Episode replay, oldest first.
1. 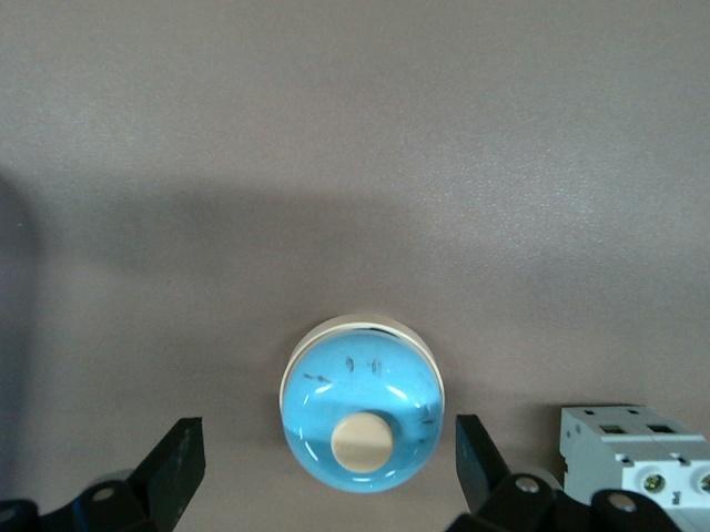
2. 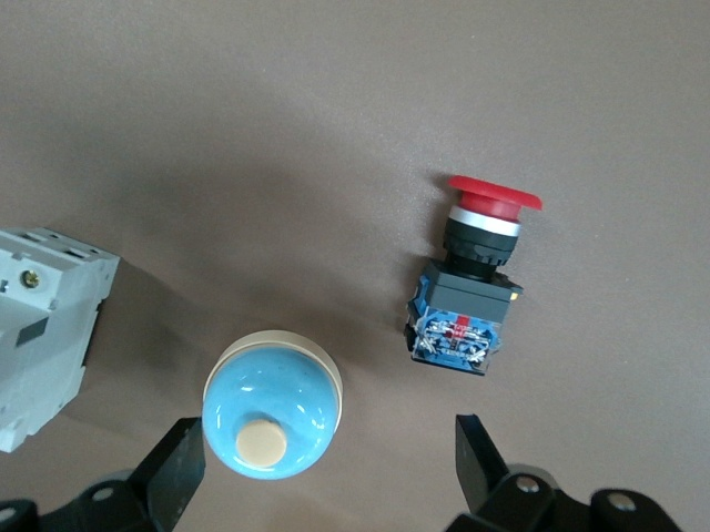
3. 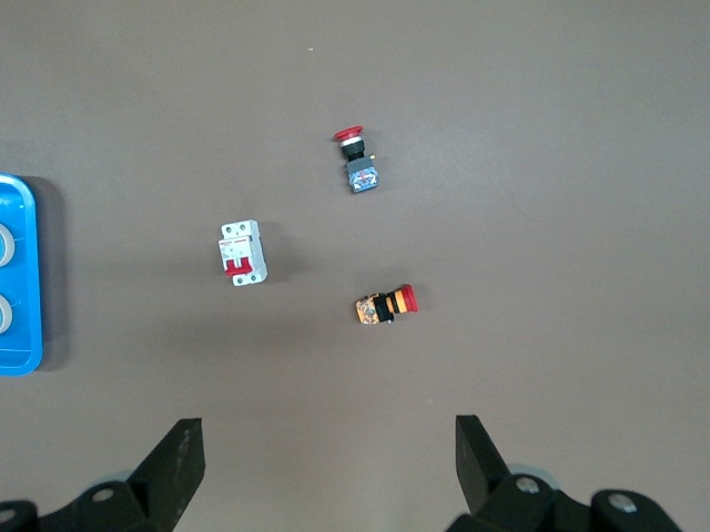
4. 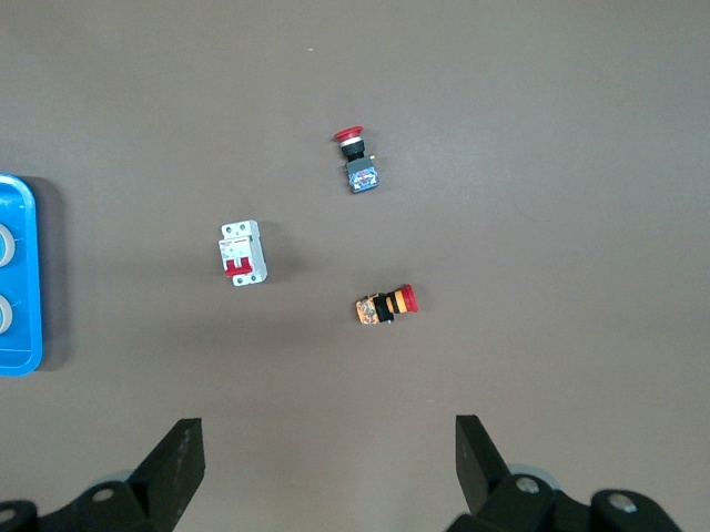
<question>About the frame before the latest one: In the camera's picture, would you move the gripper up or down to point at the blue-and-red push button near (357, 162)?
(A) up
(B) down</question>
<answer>(A) up</answer>
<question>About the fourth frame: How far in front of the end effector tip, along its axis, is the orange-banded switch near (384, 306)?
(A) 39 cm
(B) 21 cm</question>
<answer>(A) 39 cm</answer>
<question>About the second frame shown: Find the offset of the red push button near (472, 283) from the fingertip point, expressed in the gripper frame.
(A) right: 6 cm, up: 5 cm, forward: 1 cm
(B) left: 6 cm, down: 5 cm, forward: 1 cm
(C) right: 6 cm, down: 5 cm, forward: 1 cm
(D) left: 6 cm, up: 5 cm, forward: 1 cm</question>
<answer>(A) right: 6 cm, up: 5 cm, forward: 1 cm</answer>
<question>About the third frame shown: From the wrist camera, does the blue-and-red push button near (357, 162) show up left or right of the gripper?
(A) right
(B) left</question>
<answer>(A) right</answer>
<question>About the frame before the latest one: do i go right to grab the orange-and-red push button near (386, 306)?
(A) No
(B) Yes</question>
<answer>(B) Yes</answer>
